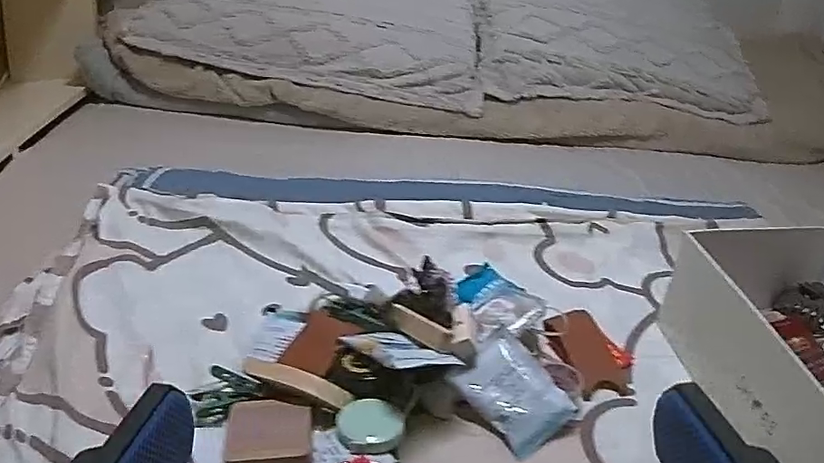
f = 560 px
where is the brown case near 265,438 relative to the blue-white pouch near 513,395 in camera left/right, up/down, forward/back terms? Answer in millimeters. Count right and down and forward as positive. [-187, +18, -59]
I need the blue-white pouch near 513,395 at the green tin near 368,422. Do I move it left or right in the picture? left
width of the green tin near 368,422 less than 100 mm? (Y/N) Y
